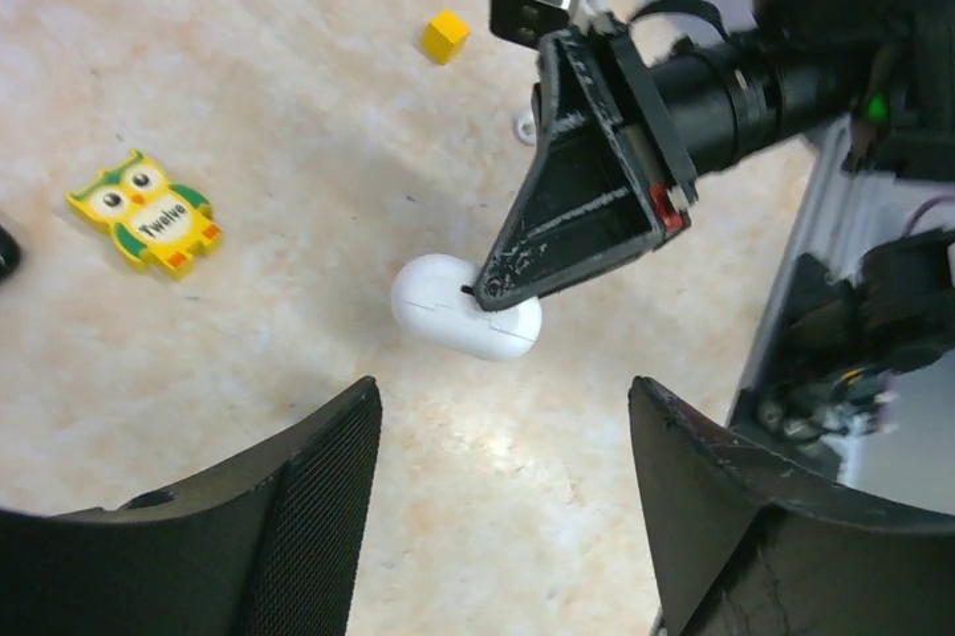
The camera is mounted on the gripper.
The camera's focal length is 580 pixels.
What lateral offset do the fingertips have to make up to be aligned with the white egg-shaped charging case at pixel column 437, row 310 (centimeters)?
Left: 3.0 centimeters
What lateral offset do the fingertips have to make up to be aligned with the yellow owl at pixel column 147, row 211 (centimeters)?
Left: 20.2 centimeters
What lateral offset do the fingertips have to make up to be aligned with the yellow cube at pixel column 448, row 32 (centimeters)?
Left: 4.6 centimeters
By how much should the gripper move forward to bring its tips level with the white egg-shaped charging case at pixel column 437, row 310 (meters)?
0.078 meters
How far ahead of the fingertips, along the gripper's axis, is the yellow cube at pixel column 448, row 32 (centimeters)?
37.4 centimeters
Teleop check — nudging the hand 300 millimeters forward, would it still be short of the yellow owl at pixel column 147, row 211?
No
